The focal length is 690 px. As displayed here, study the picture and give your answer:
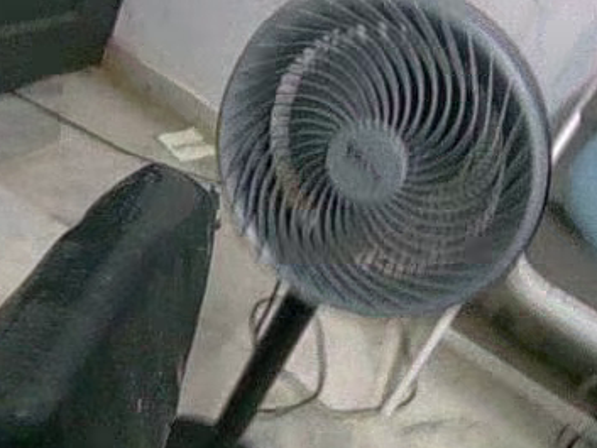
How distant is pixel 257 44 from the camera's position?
515mm

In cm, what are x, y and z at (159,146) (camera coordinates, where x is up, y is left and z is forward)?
(16.6, 29.0, 149.4)

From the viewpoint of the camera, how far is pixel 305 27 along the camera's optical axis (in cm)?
50.0

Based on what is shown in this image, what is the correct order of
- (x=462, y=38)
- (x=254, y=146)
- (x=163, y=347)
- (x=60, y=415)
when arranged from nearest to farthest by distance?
(x=60, y=415)
(x=163, y=347)
(x=462, y=38)
(x=254, y=146)

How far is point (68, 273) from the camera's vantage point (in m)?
0.07

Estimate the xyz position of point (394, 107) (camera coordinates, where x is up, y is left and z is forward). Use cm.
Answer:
(8.5, -7.0, 49.2)

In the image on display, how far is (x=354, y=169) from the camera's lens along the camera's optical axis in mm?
509

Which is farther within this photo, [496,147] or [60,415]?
[496,147]

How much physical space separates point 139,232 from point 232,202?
0.48 m

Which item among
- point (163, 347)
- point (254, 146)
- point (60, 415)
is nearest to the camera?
point (60, 415)

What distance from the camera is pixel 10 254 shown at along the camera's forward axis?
3.785 feet

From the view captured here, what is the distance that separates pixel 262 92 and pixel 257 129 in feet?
0.10

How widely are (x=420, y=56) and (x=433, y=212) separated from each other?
4.52 inches

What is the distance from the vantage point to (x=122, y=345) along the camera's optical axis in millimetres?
71

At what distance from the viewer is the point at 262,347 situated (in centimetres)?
76.9

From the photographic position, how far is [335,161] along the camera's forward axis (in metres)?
0.51

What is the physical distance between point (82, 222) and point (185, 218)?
0.038ft

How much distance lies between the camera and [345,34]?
49.3 centimetres

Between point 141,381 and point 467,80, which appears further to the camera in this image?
point 467,80

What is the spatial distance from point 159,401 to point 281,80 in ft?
1.50

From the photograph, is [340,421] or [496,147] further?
[340,421]

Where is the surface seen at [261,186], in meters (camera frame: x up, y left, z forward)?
(0.030, 0.029, 0.557)

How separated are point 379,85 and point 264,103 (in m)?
0.10
